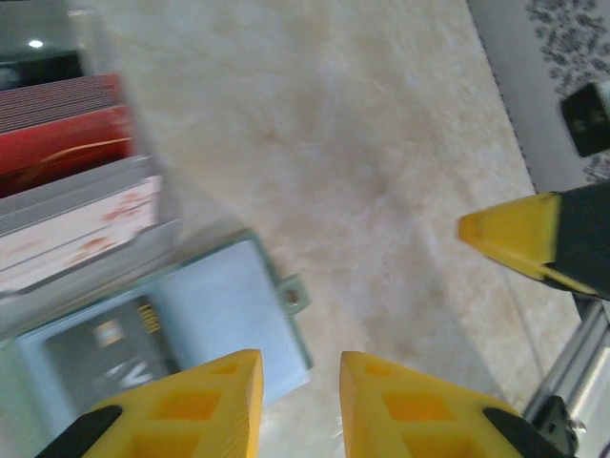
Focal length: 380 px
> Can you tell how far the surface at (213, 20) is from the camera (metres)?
It's roughly 0.272 metres from the lens.
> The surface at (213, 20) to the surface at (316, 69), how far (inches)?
The distance is about 3.7 inches.
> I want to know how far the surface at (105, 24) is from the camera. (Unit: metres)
Roughly 0.228 metres.
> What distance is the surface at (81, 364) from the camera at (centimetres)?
I'd estimate 18.2 centimetres.
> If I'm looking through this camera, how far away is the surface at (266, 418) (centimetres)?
Roughly 24.2 centimetres.
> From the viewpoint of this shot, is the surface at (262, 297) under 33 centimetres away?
yep
